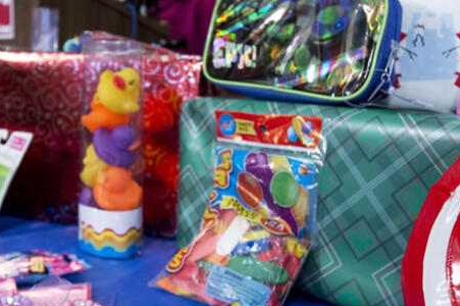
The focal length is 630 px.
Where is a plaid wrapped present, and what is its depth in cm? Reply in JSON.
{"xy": [347, 190], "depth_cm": 52.1}
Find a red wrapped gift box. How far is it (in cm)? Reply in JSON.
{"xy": [56, 120], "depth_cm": 73.6}
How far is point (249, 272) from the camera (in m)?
0.514
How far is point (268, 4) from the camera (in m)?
0.625
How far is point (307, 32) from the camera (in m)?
0.596
